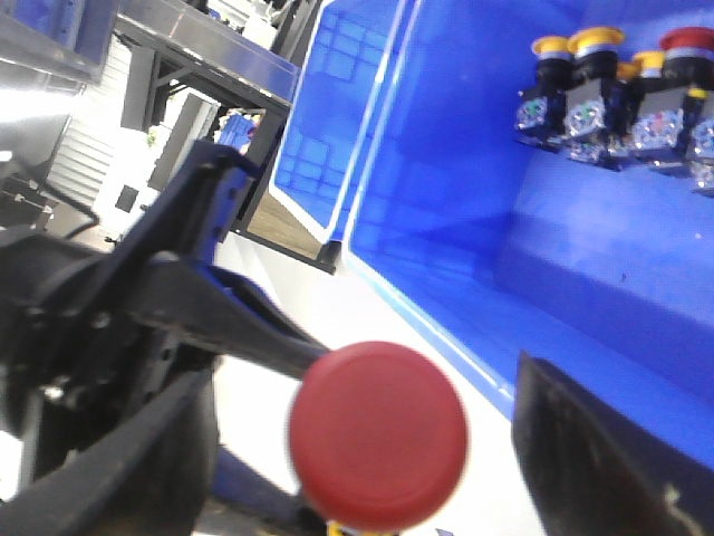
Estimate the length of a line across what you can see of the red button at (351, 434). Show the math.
Physical size ≈ 3.6 cm
Endpoints: (290, 429), (466, 444)
Size in pixels = √((466 − 290)² + (444 − 429)²) = 177 px
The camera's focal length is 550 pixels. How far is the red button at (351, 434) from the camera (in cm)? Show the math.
Distance = focal length × physical size / size in pixels = 550 × 3.6 / 177 = 11.2 cm
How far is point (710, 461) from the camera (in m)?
0.25
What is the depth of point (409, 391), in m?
0.12
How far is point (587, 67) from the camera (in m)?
0.41
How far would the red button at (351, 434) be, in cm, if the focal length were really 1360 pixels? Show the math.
Distance = focal length × physical size / size in pixels = 1360 × 3.6 / 177 = 27.7 cm
